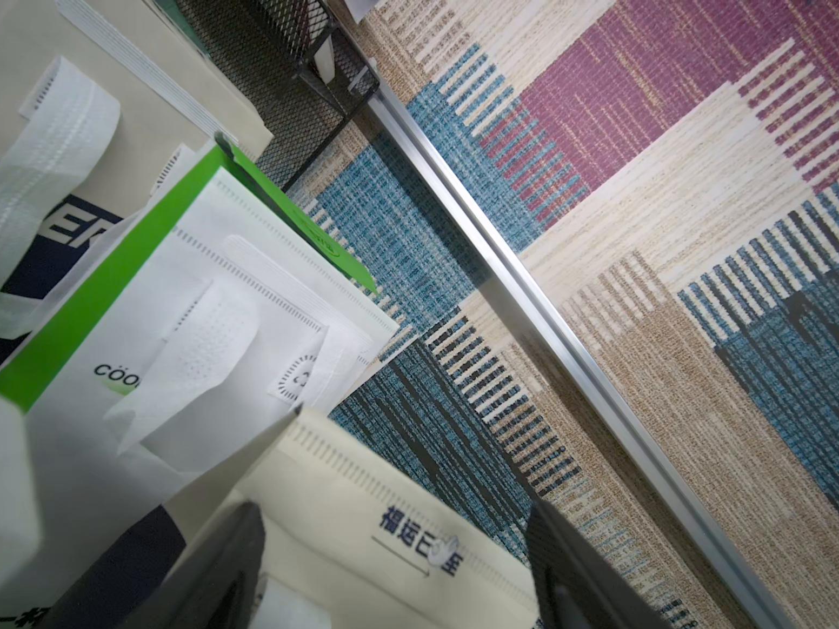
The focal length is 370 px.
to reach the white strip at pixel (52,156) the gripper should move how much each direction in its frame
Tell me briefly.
It needs 14.6cm left, 7.7cm up and 10.2cm forward.
